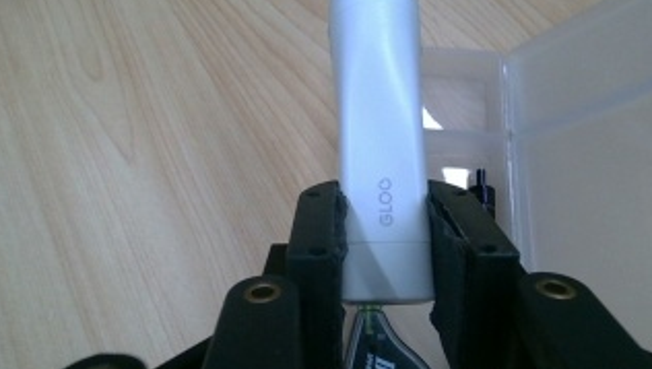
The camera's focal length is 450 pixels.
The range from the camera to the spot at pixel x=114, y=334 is 17.9 cm.
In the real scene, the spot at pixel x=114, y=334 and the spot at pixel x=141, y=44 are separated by 13.9 cm, point to point.
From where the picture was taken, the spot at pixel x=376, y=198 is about 9.4 cm away.
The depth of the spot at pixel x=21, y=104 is 21.7 cm.
